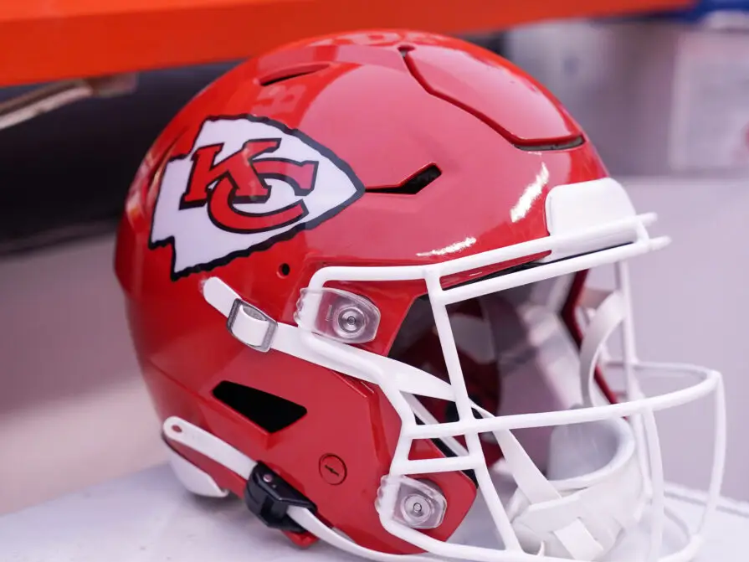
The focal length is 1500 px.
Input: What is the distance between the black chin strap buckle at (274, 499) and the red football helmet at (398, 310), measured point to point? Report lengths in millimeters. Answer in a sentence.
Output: The estimated distance from the red football helmet at (398, 310) to the black chin strap buckle at (274, 499) is 121 mm.
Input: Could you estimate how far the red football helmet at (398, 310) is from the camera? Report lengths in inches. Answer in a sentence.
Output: The range from the camera to the red football helmet at (398, 310) is 28.1 in.
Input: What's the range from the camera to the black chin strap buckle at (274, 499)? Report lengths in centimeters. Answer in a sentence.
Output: The distance between the lens and the black chin strap buckle at (274, 499) is 75.2 cm.
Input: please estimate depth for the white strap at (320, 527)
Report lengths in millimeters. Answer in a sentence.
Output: The white strap at (320, 527) lies at roughly 752 mm from the camera.
